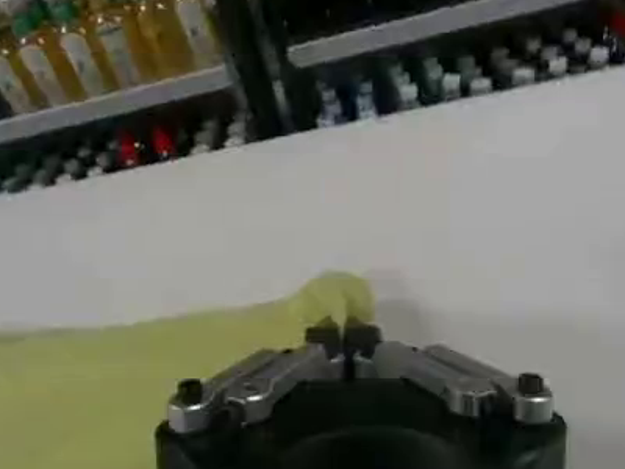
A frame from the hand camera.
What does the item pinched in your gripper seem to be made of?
Soft fabric
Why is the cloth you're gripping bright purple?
The cloth isn't purple; it's yellow.
Answer this for the image: the spot at (60, 415) closer to the camera than the spot at pixel (564, 343)?
no
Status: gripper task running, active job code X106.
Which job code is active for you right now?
The active job code is X106.
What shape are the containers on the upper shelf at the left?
Tall bottles with narrow necks
